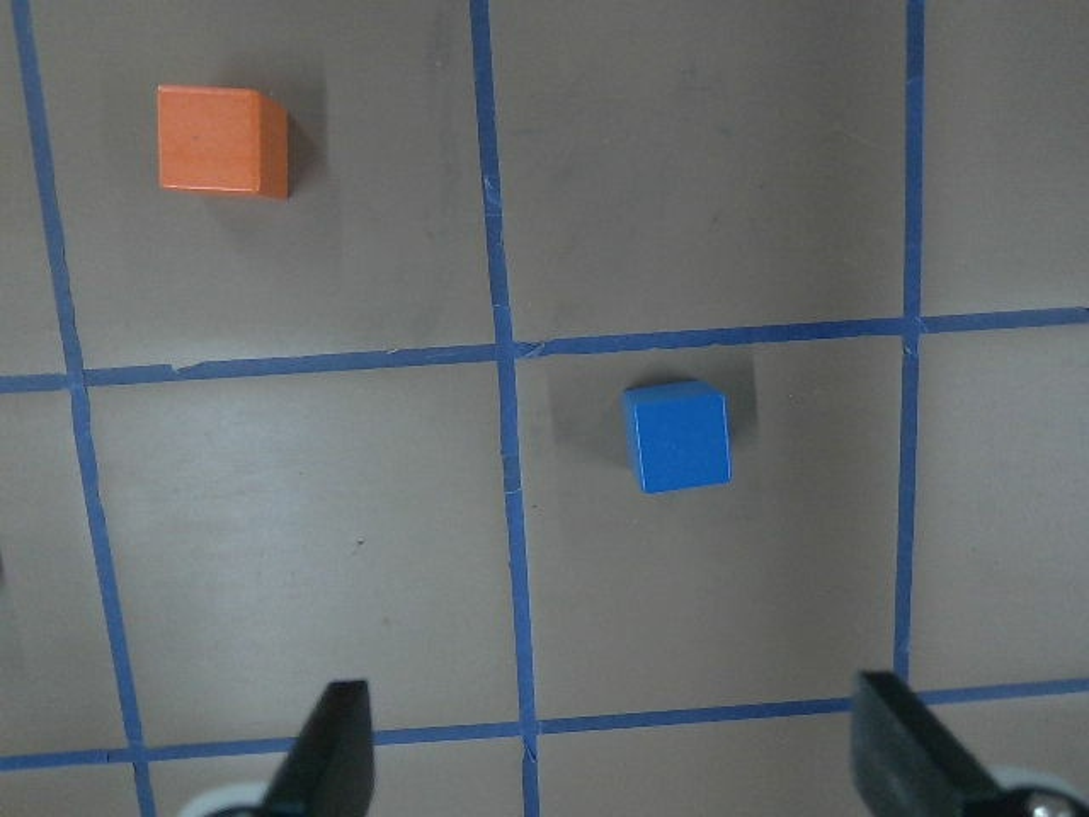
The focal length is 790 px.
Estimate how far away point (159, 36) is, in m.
0.42
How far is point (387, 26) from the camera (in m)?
0.42
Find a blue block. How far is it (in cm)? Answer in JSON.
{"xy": [678, 433], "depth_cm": 41.4}
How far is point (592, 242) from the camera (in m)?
0.44
